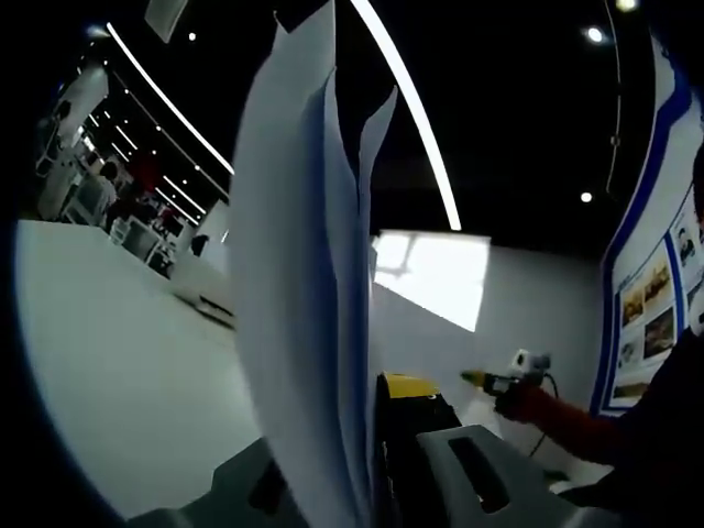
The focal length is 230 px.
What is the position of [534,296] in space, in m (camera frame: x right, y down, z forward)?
(1.777, 0.355, 2.088)

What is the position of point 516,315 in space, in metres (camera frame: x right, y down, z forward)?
(1.541, 0.545, 2.099)

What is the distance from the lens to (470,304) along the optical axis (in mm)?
2432

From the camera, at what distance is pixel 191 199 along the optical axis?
4.443 meters

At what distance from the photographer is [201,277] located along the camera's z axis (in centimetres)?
58.6

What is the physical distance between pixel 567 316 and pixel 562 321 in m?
0.086

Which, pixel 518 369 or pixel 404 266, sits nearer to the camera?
pixel 518 369

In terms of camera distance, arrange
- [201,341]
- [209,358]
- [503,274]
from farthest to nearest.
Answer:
[503,274]
[201,341]
[209,358]

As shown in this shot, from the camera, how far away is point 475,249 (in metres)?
2.739

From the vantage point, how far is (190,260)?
1.755ft

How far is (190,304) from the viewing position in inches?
21.95

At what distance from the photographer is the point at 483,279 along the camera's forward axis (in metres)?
2.492

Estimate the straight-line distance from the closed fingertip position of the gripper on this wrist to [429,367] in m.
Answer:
0.304

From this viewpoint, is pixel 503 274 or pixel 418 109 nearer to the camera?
pixel 418 109

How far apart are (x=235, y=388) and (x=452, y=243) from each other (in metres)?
3.016

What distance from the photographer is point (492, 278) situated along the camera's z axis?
2.446 m

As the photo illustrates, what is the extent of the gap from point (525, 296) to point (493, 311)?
1.368ft

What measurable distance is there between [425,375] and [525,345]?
2.206 meters

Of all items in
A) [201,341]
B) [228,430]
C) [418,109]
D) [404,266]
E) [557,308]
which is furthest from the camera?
[404,266]

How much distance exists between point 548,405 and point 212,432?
0.516 metres

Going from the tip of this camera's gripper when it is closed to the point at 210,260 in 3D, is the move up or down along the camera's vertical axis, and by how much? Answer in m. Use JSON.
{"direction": "up", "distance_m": 0.067}

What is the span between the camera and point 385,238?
3.545m

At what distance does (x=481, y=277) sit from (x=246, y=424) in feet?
9.012

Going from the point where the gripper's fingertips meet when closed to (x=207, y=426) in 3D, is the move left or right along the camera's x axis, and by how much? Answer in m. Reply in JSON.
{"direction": "left", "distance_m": 0.131}

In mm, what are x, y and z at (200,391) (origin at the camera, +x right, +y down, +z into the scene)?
(-178, 132, 164)

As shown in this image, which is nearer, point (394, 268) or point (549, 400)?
point (549, 400)

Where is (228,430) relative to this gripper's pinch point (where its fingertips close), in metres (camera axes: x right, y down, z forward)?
(-0.120, 0.091, 0.005)
